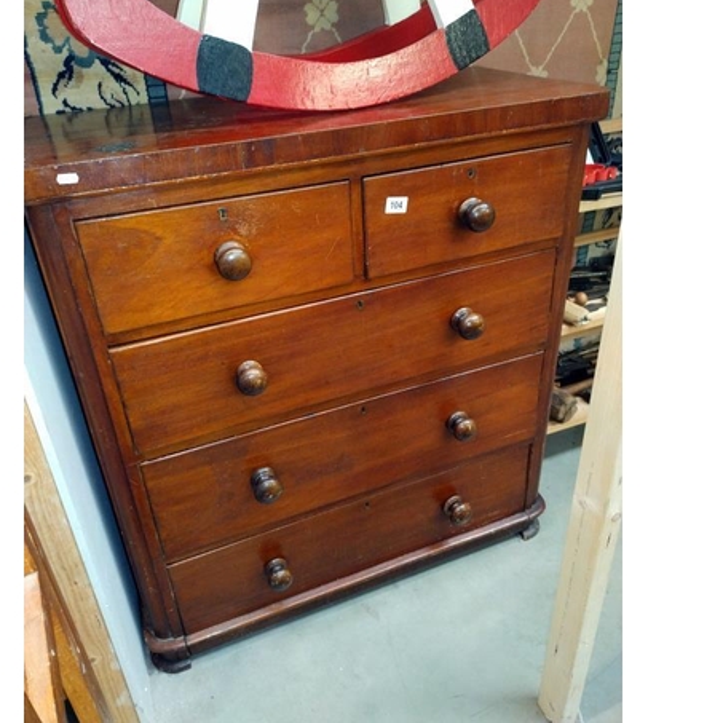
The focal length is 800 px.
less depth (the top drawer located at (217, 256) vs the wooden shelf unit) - The top drawer
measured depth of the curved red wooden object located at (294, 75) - 142cm
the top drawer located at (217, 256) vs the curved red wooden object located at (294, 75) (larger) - The curved red wooden object
